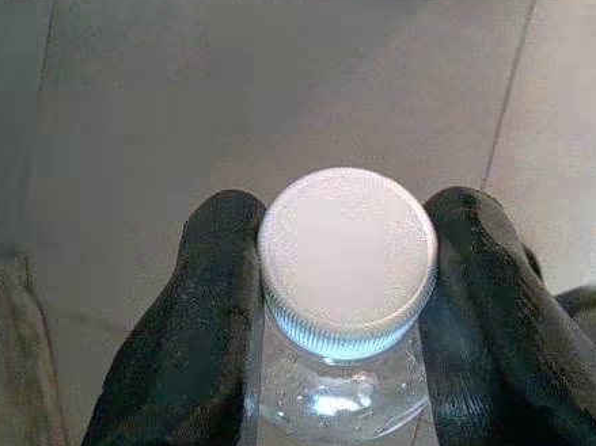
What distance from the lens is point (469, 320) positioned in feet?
0.235

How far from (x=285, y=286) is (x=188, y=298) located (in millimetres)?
17

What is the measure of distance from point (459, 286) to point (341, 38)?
60.3 centimetres

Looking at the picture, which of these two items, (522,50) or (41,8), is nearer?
(522,50)

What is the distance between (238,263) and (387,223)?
25mm

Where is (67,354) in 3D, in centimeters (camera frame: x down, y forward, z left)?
(18.8, 79.7, 33.0)

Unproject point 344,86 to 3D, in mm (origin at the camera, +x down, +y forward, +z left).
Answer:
(-162, 642, -55)

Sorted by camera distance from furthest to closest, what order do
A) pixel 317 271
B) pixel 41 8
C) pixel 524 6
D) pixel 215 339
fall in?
1. pixel 41 8
2. pixel 524 6
3. pixel 317 271
4. pixel 215 339

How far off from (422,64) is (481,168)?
137 millimetres

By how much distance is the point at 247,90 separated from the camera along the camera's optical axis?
0.671 metres

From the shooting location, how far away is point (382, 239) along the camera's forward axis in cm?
8.6

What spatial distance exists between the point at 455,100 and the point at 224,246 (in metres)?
0.585

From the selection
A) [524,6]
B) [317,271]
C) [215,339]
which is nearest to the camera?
[215,339]

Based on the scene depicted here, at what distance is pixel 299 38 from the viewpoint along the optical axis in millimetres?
648

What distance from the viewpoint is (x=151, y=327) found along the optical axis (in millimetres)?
68

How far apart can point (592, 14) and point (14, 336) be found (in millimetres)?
853

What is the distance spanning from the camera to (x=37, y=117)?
0.760 m

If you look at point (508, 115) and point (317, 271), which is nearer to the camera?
point (317, 271)

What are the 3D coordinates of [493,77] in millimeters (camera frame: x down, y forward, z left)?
(-163, 607, -220)

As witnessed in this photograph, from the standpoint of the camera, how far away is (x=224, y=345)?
0.208 ft

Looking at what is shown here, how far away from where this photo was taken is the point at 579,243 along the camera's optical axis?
604mm

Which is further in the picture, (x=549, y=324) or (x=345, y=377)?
(x=345, y=377)

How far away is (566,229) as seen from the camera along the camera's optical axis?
1.986ft
